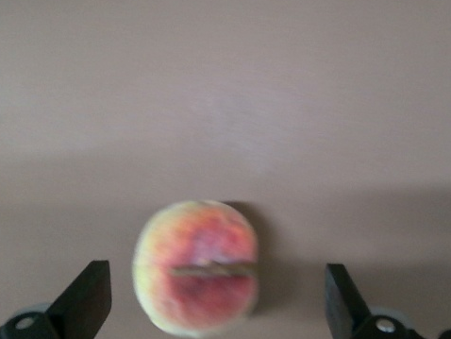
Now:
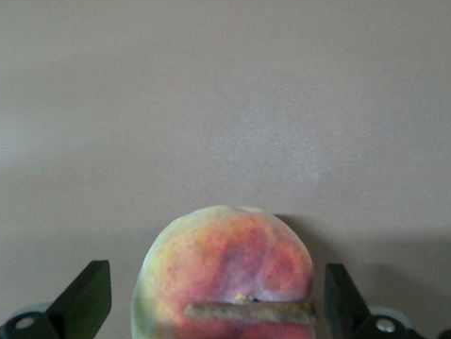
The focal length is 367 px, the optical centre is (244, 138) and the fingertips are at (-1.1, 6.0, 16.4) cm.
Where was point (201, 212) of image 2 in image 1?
[177, 206]
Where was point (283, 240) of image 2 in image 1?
[234, 224]
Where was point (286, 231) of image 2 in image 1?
[237, 217]
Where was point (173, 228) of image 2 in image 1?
[157, 218]
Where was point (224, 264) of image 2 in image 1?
[193, 242]
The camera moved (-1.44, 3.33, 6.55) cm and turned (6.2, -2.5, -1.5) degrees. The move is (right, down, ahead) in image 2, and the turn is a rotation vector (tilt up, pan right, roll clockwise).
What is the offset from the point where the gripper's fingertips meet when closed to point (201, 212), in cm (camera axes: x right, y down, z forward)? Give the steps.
Match in image 1: (177, 206)
Lens distortion: small
Without the rotation = (177, 206) rotated by (-6.2, 2.5, 1.5) degrees = (190, 246)
Parallax in y = 246 - 212 = 34 px
Pixels from centre = 246 - 138 = 108 px
Depth = (focal length * move down - pixels from centre * move ahead) / parallax = (367 * 3.33 - 108 * 6.55) / 34 = (1222.11 - 707.4) / 34 = 514.71 / 34 = 15.1 cm
Right of the camera = (x - centre x) * depth / focal length = (201 - 244) * 15.1 / 367 = -1.8 cm
Down from the camera = (y - centre y) * depth / focal length = (212 - 138) * 15.1 / 367 = 3.0 cm
Offset = (right, down, depth) - fingertips = (-1.8, 3.0, 15.1) - (-1.1, 6.0, 16.4) = (-0.7, -3.0, -1.3) cm
Between the fingers? no
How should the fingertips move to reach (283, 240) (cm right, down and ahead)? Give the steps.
Match in image 1: (234, 224)
Lens distortion: small
Without the rotation = (234, 224) rotated by (-6.2, 2.5, 1.5) degrees = (247, 267)
Parallax in x = 247 - 283 = -36 px
Pixels from centre = 247 - 244 = 3 px
Depth = (focal length * move right - pixels from centre * move ahead) / parallax = (367 * (-1.44) - 3 * 6.55) / (-36) = (-528.48 - 19.65) / (-36) = -548.13 / (-36) = 15.2 cm
Right of the camera = (x - centre x) * depth / focal length = (283 - 244) * 15.2 / 367 = 1.6 cm
Down from the camera = (y - centre y) * depth / focal length = (240 - 138) * 15.2 / 367 = 4.2 cm
Offset = (right, down, depth) - fingertips = (1.6, 4.2, 15.2) - (-1.1, 6.0, 16.4) = (2.7, -1.8, -1.2) cm
Between the fingers? no
